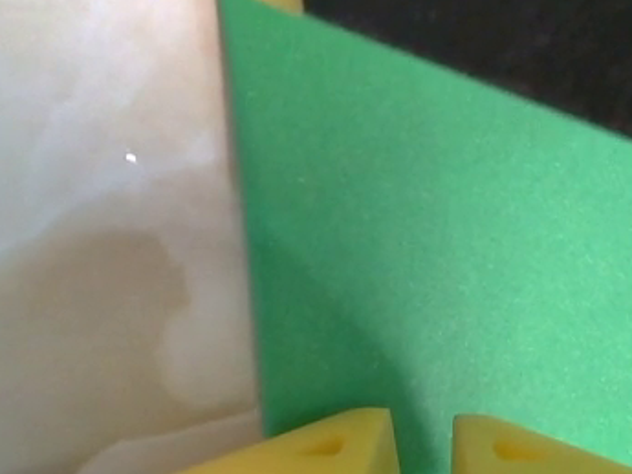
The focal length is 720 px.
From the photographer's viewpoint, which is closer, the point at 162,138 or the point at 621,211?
the point at 162,138

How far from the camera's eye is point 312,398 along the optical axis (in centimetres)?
9.2

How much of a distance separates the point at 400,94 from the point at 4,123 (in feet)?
0.149

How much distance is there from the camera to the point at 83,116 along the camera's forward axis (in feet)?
0.250

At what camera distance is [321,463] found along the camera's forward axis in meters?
0.077

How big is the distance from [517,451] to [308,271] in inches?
1.25

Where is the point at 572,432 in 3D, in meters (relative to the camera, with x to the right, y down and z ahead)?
(0.041, 0.031, 0.113)

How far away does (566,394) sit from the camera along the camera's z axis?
11.2 cm

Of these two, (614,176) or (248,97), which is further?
(614,176)

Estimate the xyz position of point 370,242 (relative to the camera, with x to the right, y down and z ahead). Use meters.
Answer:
(0.007, 0.001, 0.092)

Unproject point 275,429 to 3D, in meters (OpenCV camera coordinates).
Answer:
(-0.005, 0.023, 0.090)

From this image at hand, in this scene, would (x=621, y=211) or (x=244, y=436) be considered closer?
(x=244, y=436)

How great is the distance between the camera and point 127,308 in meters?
0.081

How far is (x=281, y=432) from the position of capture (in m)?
0.090

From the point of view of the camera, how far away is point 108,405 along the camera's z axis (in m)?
0.081

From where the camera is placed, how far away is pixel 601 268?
0.365 feet

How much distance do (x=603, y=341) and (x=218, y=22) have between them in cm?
7.8

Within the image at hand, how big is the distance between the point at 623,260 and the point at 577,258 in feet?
0.034

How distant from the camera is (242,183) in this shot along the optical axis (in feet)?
0.276

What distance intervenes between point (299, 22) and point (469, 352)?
5.1 centimetres
